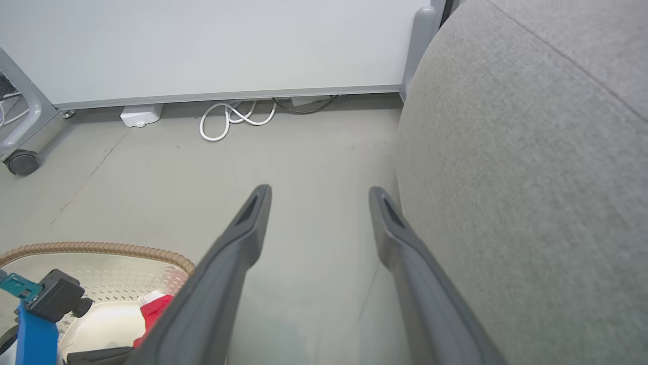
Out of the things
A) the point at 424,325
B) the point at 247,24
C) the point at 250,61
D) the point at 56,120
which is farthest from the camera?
the point at 56,120

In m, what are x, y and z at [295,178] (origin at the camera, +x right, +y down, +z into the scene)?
(-0.052, -0.007, 0.515)

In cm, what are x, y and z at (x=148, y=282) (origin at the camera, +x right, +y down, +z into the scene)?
(-21.9, 12.8, 30.9)

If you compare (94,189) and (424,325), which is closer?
(424,325)

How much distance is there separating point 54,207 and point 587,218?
2.584 feet

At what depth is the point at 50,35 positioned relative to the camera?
0.490 metres

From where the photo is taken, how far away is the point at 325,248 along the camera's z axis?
41.4cm

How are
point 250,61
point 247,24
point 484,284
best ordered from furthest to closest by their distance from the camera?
point 250,61 > point 247,24 > point 484,284

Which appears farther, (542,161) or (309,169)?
(309,169)

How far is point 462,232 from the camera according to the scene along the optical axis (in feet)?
0.529

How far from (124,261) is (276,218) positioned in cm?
23.2

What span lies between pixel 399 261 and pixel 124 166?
0.692m

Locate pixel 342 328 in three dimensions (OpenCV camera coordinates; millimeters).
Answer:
(30, 202, 339)

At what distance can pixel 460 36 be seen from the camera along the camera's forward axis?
0.204 meters

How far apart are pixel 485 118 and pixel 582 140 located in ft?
0.192

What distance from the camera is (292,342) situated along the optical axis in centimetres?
33.2

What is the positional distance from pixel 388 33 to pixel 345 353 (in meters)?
0.559

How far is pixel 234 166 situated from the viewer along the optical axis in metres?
0.548

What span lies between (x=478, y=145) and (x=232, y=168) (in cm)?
48.8

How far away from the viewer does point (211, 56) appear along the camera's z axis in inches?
20.89

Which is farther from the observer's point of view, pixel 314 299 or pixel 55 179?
pixel 55 179

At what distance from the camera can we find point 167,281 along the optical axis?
11.65 inches

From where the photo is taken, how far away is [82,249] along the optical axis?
10.30 inches
